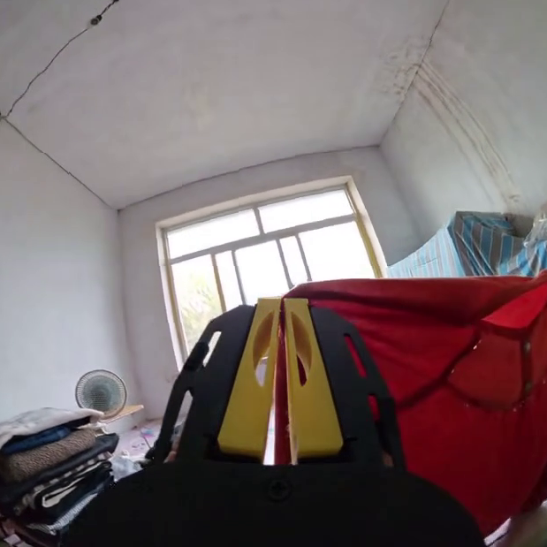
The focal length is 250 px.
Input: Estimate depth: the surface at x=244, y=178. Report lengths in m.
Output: Around 3.828 meters.
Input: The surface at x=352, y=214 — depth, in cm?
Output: Around 398.7 centimeters.
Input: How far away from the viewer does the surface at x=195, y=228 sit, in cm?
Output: Around 390.2 centimeters.
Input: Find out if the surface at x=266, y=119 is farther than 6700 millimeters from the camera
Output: No.
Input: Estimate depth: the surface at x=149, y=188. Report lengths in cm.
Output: Around 357.4 centimeters.
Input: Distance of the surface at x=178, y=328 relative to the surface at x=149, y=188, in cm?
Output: Around 223.8 centimeters.
